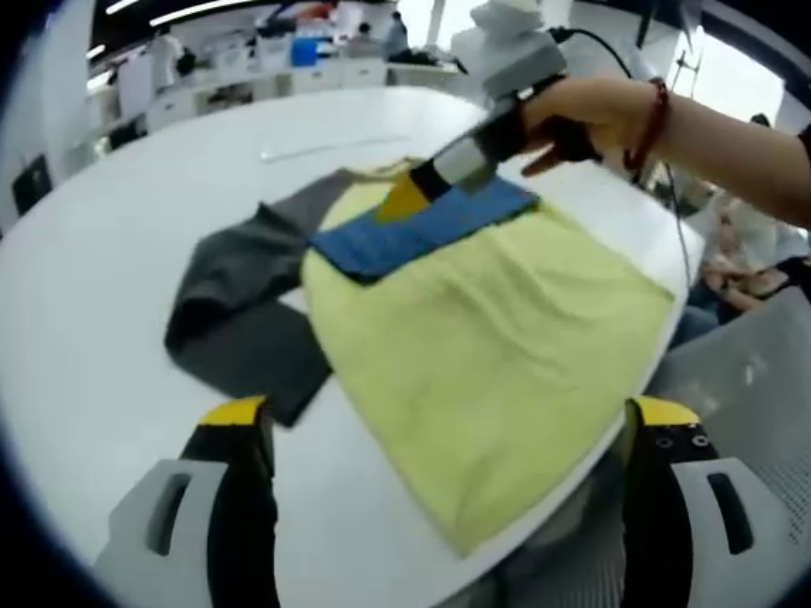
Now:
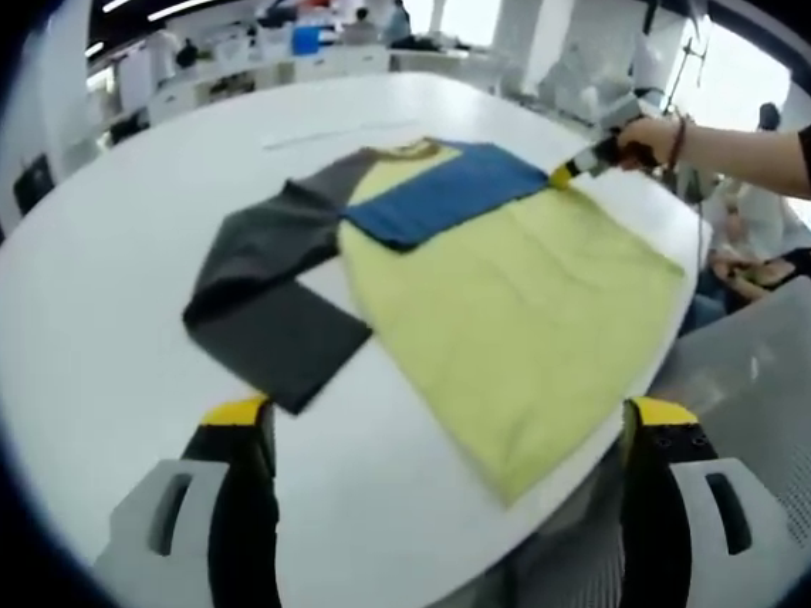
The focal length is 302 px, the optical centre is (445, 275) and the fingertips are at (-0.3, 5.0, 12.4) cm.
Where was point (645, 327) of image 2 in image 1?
[626, 356]
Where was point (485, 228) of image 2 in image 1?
[457, 256]
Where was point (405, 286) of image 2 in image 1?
[366, 323]
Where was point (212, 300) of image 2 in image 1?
[188, 322]
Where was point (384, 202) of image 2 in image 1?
[353, 229]
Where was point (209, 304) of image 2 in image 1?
[186, 325]
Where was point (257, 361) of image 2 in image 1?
[234, 384]
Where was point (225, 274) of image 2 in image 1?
[196, 299]
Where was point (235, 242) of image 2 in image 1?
[207, 265]
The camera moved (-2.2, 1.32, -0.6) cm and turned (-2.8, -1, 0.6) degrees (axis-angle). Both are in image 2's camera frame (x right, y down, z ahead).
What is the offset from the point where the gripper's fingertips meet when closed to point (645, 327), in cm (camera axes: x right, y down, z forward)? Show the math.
Match in image 1: (626, 356)
Lens distortion: too large to triangulate
Estimated depth ≈ 24.8 cm
Right of the camera ≈ 19.7 cm
Down from the camera ≈ 5.1 cm
Offset = (right, down, depth) − fingertips = (19.7, 5.1, 24.8) − (-0.3, 5.0, 12.4) = (20.0, 0.1, 12.4) cm
If I closed now, would that point be between the fingertips? no
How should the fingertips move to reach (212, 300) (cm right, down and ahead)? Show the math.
Match in image 1: (188, 322)
Lens distortion: too large to triangulate
Estimated depth ≈ 18.9 cm
Right of the camera ≈ -18.8 cm
Down from the camera ≈ 2.0 cm
Offset = (right, down, depth) − fingertips = (-18.8, 2.0, 18.9) − (-0.3, 5.0, 12.4) = (-18.5, -3.0, 6.5) cm
If I closed now, would that point be between the fingertips? no
